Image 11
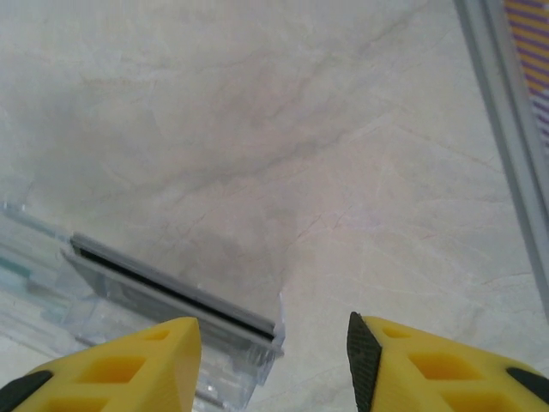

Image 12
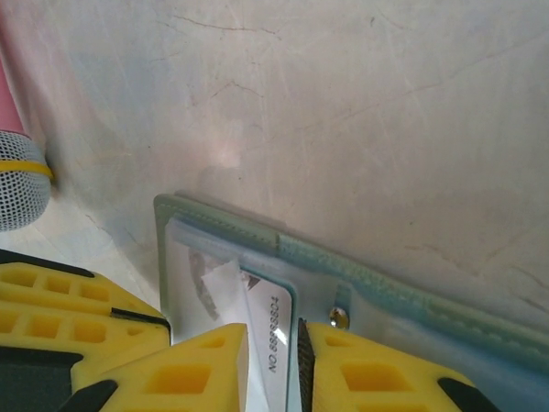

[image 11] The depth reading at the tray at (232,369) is 23.5 centimeters.
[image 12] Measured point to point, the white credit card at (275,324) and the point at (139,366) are 4.5 centimeters apart.
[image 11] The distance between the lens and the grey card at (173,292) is 13.1 centimeters.
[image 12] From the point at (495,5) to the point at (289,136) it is 5.1 centimeters.
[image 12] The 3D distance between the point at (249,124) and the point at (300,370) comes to 6.8 centimeters.
